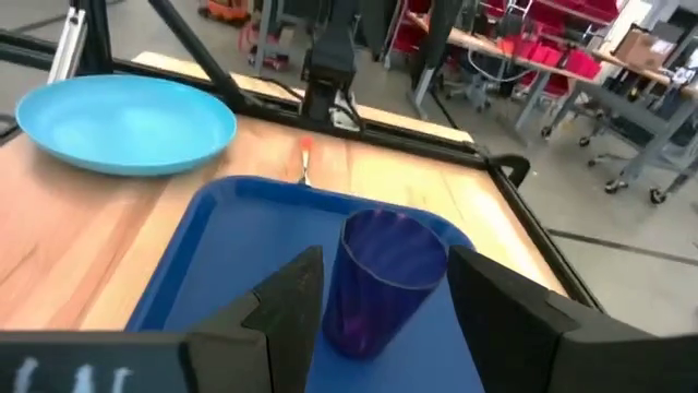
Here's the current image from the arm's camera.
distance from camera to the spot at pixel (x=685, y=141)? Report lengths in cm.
roughly 291.0 centimetres
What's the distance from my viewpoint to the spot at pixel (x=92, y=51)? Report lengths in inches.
roughly 21.2 inches
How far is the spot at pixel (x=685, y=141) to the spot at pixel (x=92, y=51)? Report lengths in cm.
roughly 400.2 centimetres
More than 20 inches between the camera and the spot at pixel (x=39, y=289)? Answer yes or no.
no
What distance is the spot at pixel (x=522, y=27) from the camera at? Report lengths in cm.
roughly 293.7 centimetres
